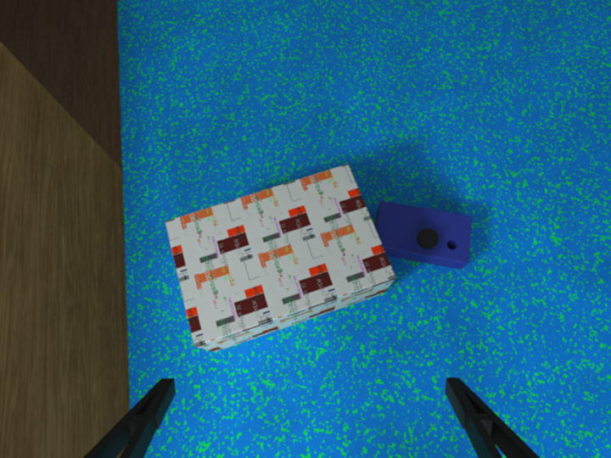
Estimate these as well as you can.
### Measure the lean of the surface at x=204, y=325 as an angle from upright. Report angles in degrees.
90°

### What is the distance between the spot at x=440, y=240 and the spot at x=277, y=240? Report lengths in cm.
17 centimetres

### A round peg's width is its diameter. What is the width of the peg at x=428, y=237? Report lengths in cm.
2 centimetres

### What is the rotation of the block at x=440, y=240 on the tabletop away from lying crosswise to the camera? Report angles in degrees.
11°

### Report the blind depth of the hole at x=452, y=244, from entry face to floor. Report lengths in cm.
2 centimetres

